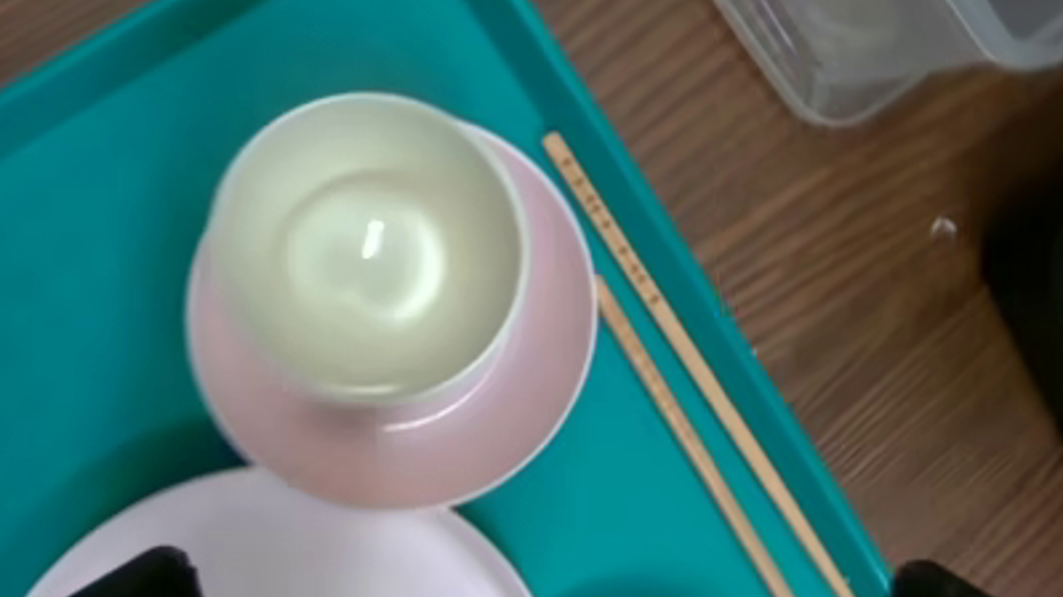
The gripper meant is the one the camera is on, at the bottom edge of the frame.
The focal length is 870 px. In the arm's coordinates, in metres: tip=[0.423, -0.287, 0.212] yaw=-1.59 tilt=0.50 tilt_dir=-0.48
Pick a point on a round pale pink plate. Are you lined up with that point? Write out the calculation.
Round pale pink plate: at (411, 457)
Where the gripper would land: (424, 414)
Offset right in the picture ~ 0.001 m
Offset up in the picture ~ -0.022 m
Picture right, in the arm's axes = (cos(yaw), sin(yaw)) = (cos(-1.59), sin(-1.59)) = (-0.019, -1.000)
Picture up, in the arm's axes = (-sin(yaw), cos(yaw)) = (1.000, -0.019)
Move = offset right * picture right + offset up * picture up = 0.001 * (-0.019, -1.000) + (-0.022) * (1.000, -0.019) = (-0.022, -0.001) m
New position = tip + move = (0.423, -0.287) + (-0.022, -0.001) = (0.401, -0.288) m
Distance to move = sqrt((-0.022)**2 + (-0.001)**2) = 0.022 m
Lined up (within 0.02 m)? 0.022 >= 0.02, so no
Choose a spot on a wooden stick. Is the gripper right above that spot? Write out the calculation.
Wooden stick: at (558, 150)
Where the gripper would land: (424, 414)
Offset right in the picture ~ 0.054 m
Offset up in the picture ~ 0.079 m
Picture right, in the arm's axes = (cos(yaw), sin(yaw)) = (cos(-1.59), sin(-1.59)) = (-0.019, -1.000)
Picture up, in the arm's axes = (-sin(yaw), cos(yaw)) = (1.000, -0.019)
Move = offset right * picture right + offset up * picture up = 0.054 * (-0.019, -1.000) + 0.079 * (1.000, -0.019) = (0.078, -0.056) m
New position = tip + move = (0.423, -0.287) + (0.078, -0.056) = (0.501, -0.343) m
Distance to move = sqrt(0.078**2 + (-0.056)**2) = 0.096 m
Lined up (within 0.02 m)? 0.096 >= 0.02, so no
